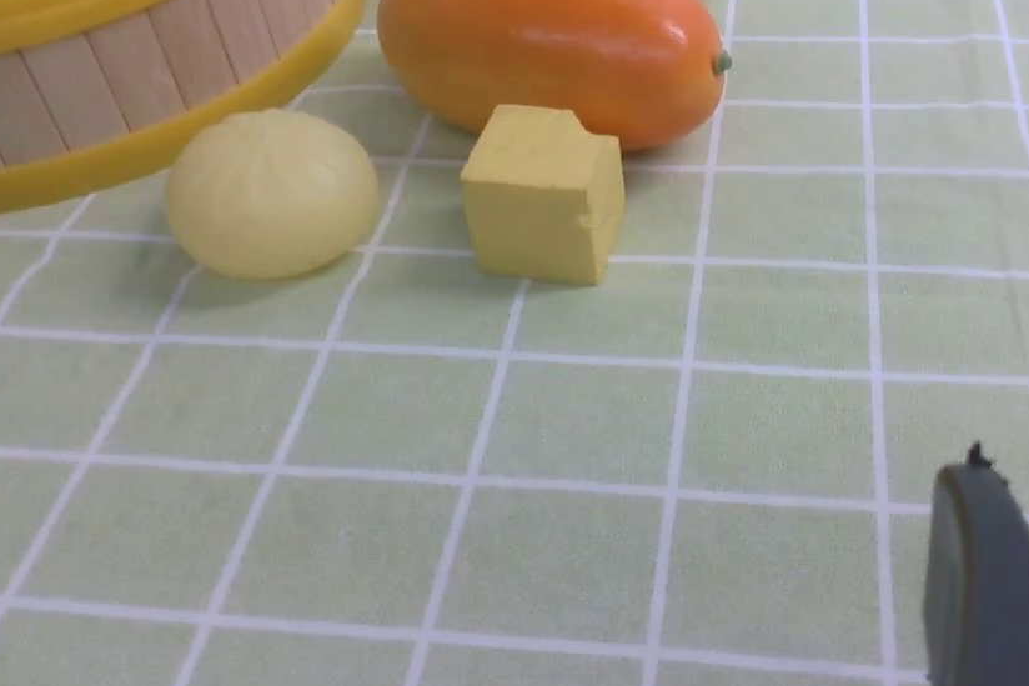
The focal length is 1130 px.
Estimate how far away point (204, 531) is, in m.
0.268
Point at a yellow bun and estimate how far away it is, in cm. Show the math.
Position in the image: (270, 195)
Edge pixels: (165, 208), (377, 181)
Apparent size = √((377 − 165)² + (208 − 181)²) = 214 px
Physical size ≈ 5.7 cm
Depth = focal length × physical size / apparent size = 1130 × 5.7 / 214 = 30.1 cm
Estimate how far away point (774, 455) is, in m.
0.267
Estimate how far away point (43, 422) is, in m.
0.296
